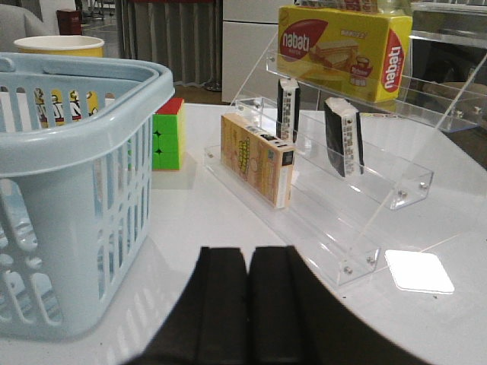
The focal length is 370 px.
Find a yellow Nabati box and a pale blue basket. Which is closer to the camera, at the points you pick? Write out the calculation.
Yellow Nabati box: at (342, 49), depth ≈ 44.8 cm
Pale blue basket: at (69, 145), depth ≈ 20.0 cm
Compare the depths: 20.0 < 44.8
Answer: pale blue basket
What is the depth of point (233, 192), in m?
0.53
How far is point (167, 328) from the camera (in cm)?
7.7
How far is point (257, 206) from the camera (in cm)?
49.5
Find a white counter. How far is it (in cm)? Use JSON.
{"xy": [198, 220], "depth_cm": 46.1}
